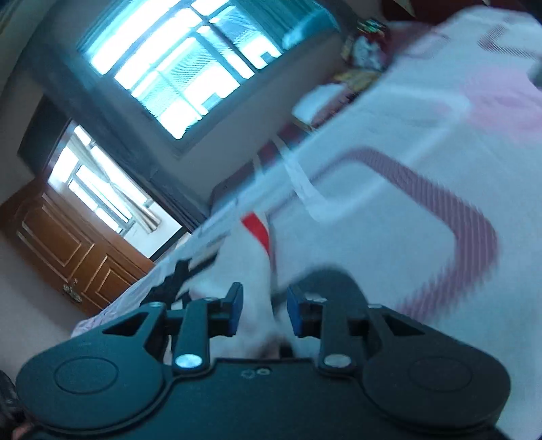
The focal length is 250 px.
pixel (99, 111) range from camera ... 142cm
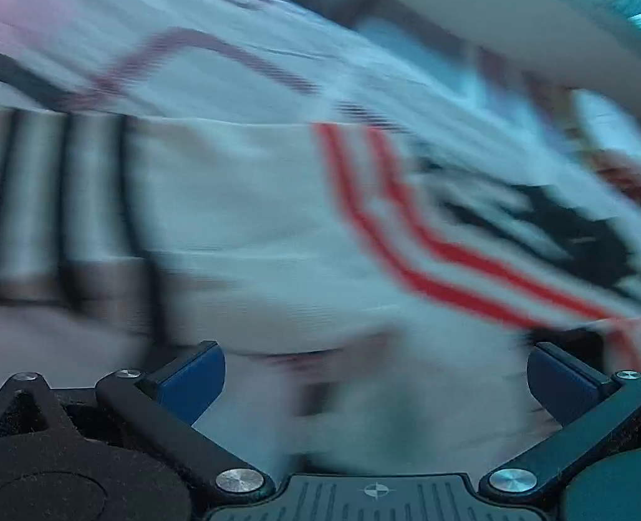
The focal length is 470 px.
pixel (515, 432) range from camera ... 23cm
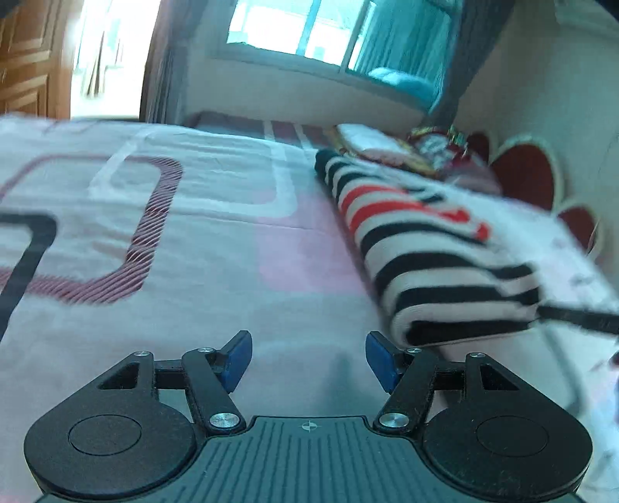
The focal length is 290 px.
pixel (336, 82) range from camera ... 164cm
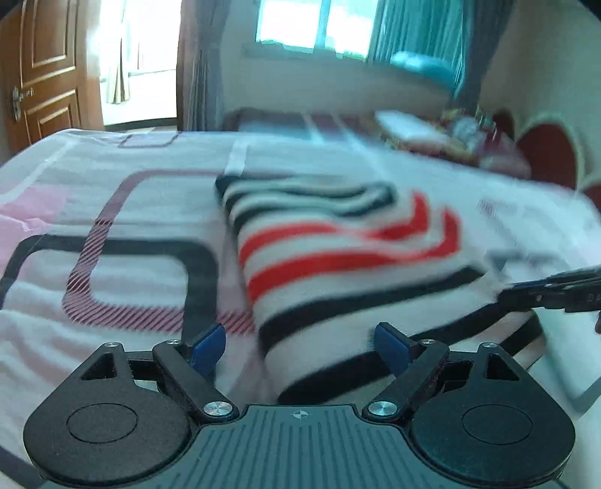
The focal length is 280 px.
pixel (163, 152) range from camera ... 38cm
